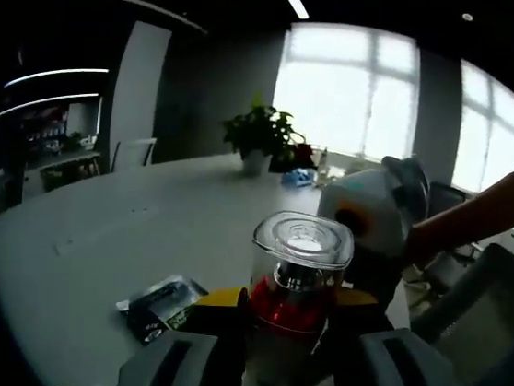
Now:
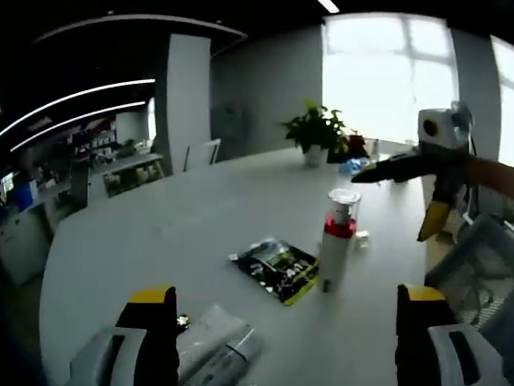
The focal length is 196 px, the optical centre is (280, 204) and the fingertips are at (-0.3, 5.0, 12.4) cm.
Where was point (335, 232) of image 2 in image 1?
[279, 321]
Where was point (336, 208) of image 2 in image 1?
[276, 266]
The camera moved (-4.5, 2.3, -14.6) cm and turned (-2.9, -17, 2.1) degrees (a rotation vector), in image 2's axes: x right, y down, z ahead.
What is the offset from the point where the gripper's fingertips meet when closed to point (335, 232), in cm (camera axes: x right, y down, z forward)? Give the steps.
In image 1: (279, 321)
Lens distortion: too large to triangulate
Depth by eye ≈ 22.3 cm
Right of the camera ≈ 6.5 cm
Down from the camera ≈ 3.3 cm
From the fingertips = (right, down, depth) − fingertips = (6.5, 3.3, 22.3) − (-0.3, 5.0, 12.4) = (6.8, -1.7, 9.9) cm
Is that point where the fingertips would close? no
